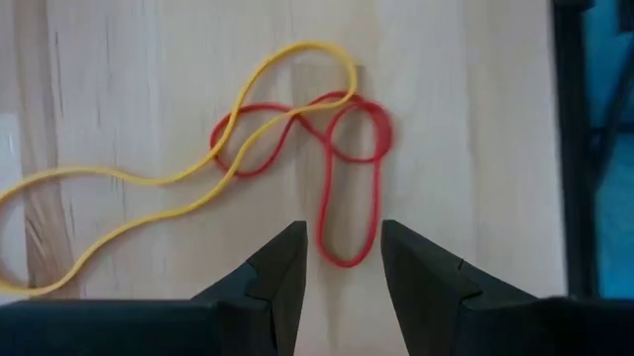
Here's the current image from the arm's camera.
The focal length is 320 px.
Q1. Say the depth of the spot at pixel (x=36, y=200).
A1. 10.7 centimeters or so.

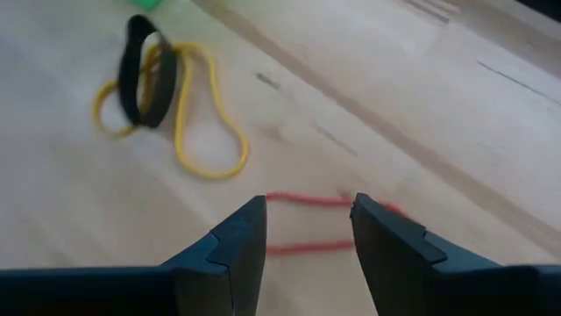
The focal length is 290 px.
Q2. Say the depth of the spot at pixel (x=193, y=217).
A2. 14.4 centimeters or so.

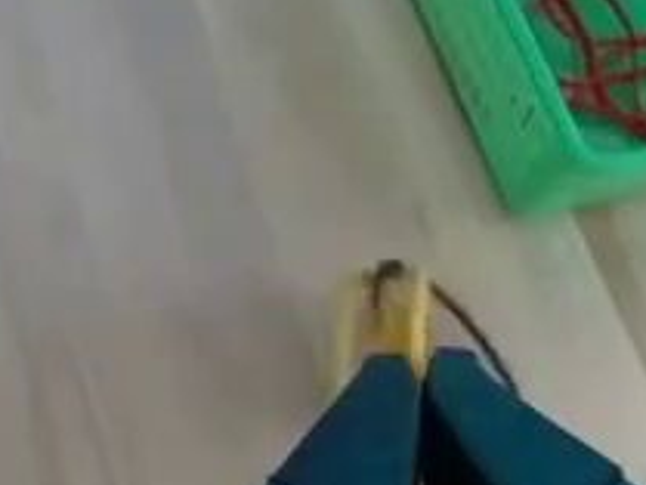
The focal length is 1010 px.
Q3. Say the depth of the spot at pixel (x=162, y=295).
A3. 25.0 centimeters or so.

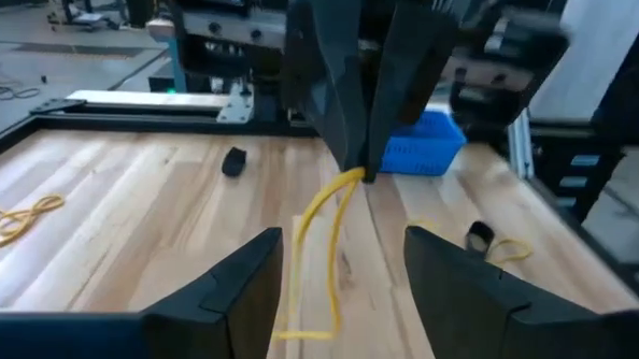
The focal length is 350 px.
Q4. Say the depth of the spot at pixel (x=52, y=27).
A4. 475.6 centimeters or so.

